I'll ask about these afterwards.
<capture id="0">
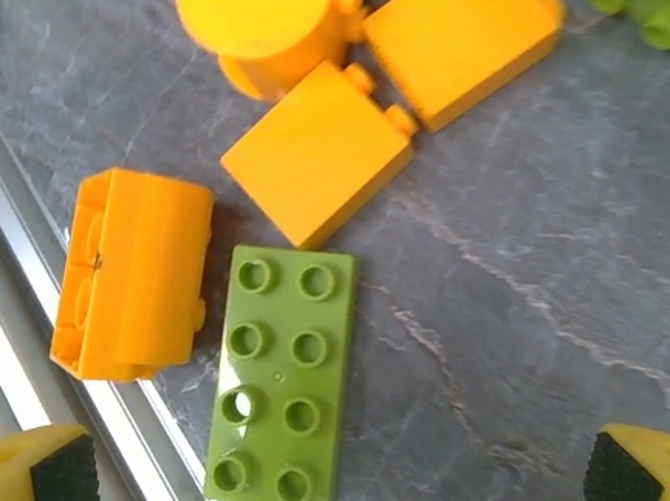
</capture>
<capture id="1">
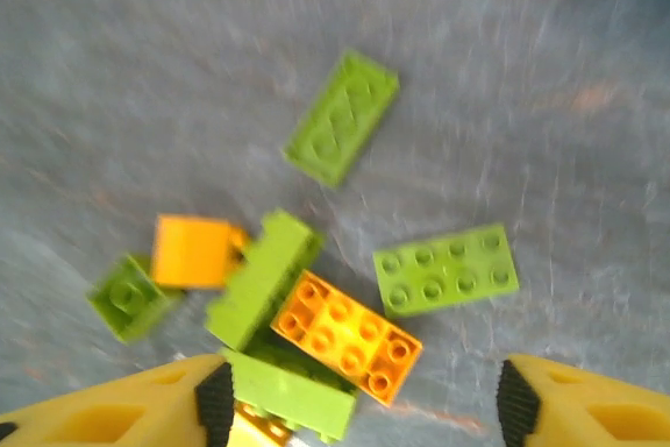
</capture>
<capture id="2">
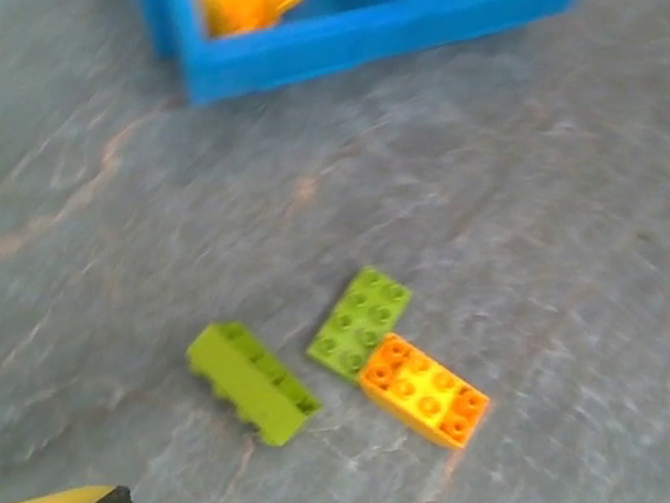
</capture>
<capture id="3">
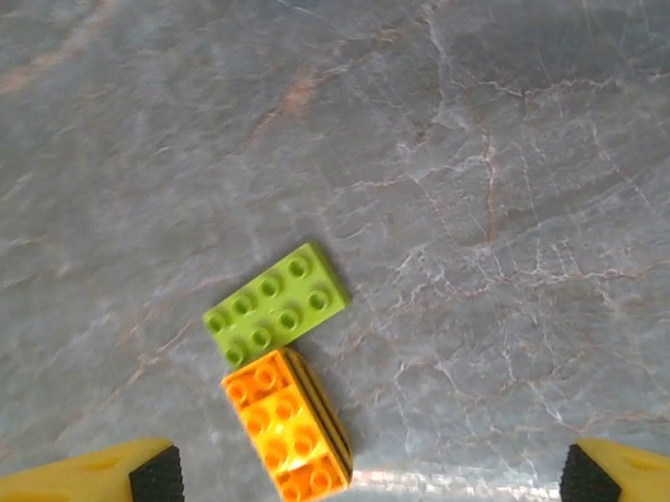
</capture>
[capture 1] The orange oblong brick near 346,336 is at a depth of 207 millimetres.
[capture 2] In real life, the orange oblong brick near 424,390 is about 66 millimetres long.
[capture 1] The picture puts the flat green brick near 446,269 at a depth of 214 millimetres.
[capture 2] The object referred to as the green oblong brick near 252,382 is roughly 65 millimetres long.
